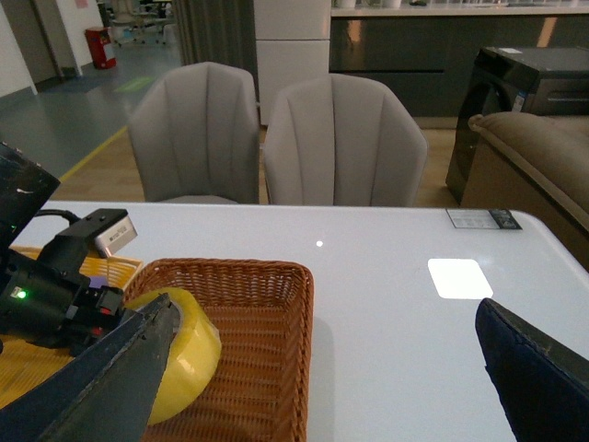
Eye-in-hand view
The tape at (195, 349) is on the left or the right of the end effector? Left, I think.
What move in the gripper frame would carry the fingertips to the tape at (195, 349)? Move 0.099 meters left, 0.195 meters down and 0.156 meters forward.
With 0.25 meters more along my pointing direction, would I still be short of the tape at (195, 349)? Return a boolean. False
